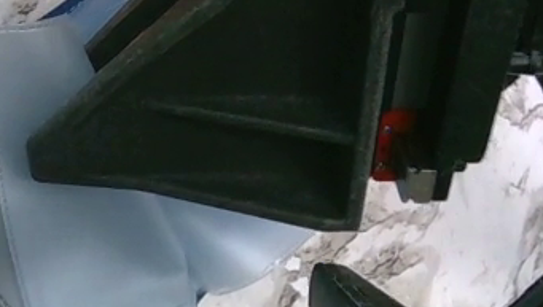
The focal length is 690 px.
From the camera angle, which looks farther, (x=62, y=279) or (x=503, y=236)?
(x=503, y=236)

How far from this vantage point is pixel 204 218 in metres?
0.210

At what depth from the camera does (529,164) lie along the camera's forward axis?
428 mm

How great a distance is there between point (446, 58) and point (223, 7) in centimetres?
4.4

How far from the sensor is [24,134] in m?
0.173

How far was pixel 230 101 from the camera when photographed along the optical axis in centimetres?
14.7

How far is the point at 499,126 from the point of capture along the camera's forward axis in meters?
0.401

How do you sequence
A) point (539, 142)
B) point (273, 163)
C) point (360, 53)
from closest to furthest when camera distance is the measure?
point (360, 53)
point (273, 163)
point (539, 142)

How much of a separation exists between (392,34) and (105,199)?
9.5 centimetres

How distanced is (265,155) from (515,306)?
297mm

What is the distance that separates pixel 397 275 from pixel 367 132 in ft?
0.629

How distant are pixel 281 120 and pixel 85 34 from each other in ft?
0.271

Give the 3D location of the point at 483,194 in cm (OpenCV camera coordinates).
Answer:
(11.1, 2.3, 38.4)

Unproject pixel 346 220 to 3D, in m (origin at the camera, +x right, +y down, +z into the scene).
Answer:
(0.016, 0.015, 0.153)

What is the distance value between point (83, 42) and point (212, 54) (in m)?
0.071

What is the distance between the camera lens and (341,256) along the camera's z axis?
0.955ft

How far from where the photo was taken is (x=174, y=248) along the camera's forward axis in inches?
8.20

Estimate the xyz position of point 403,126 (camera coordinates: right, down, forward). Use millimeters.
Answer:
(28, -6, 158)

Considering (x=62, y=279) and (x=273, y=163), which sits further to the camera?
(x=62, y=279)

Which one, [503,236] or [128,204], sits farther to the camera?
[503,236]

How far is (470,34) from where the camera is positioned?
132mm

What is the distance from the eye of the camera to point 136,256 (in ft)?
0.653

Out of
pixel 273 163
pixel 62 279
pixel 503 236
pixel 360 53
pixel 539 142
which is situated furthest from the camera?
pixel 539 142
